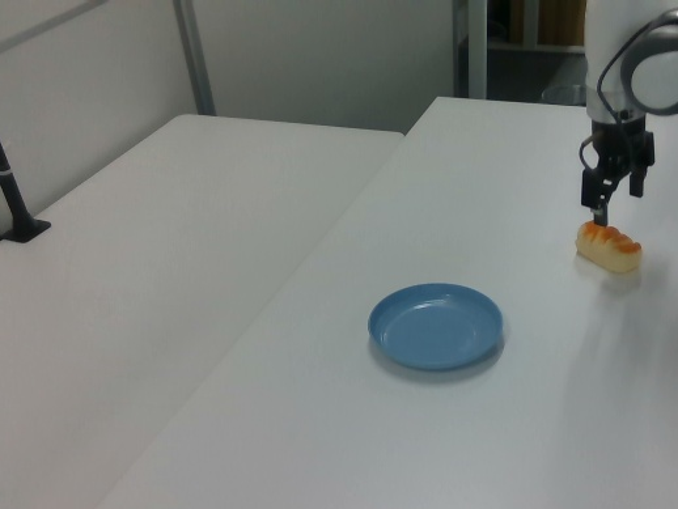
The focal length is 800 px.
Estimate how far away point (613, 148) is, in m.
1.14
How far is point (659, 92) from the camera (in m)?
0.96
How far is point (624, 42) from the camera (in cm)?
103.5
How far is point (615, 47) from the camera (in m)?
1.04
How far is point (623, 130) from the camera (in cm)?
112.1
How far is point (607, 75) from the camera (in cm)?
107.2
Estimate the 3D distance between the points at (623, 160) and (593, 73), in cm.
15.2
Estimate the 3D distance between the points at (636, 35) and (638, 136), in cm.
15.2
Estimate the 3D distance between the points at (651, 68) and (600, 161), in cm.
23.2
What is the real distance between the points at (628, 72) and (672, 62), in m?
0.06
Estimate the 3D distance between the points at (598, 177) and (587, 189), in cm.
2.9
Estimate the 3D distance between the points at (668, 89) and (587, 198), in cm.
25.6
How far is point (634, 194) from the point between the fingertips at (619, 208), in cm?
4.3
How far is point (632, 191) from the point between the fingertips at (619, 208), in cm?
4.3
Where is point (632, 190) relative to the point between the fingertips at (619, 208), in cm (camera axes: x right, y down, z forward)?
2.6, -3.1, 1.7
